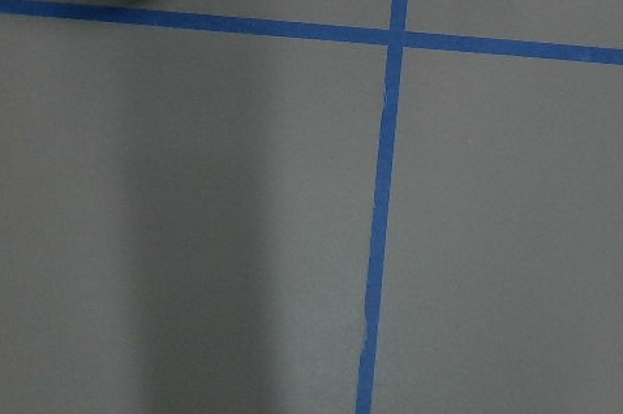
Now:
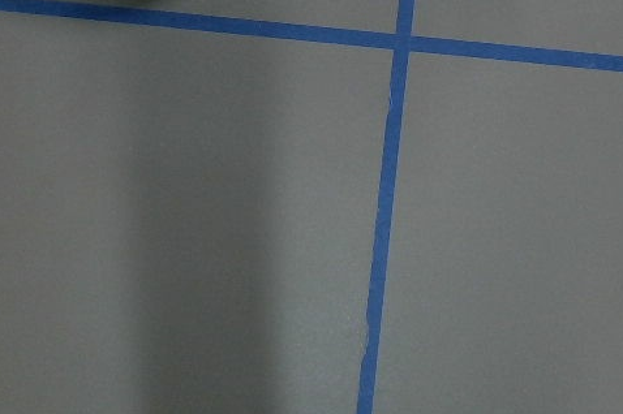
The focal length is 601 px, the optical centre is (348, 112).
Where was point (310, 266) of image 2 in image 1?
[308, 262]
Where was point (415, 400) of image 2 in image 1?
[413, 393]
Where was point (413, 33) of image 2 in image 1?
[407, 28]
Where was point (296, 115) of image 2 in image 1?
[291, 112]
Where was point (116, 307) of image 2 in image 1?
[115, 307]
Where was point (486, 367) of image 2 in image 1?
[484, 360]
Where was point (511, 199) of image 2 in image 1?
[507, 193]
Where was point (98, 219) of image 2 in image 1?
[95, 219]
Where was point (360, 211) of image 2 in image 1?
[356, 207]
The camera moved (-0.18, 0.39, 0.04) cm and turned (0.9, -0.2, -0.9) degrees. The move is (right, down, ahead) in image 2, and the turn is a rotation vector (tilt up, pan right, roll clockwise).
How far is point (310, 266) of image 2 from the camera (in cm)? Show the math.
Same point in image 1: (308, 262)
Lens distortion: small
Without the rotation = (308, 262) rotated by (-0.9, 0.2, 0.9) degrees = (308, 271)
Parallax in y = 271 - 266 = 5 px, too small to triangulate
Estimated depth: about 41.0 cm
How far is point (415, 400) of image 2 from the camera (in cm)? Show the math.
Same point in image 1: (413, 393)
Lens distortion: small
Without the rotation = (413, 393) rotated by (-0.9, 0.2, 0.9) degrees = (411, 406)
Parallax in y = 406 - 400 = 6 px, too small to triangulate
Estimated depth: about 41.6 cm
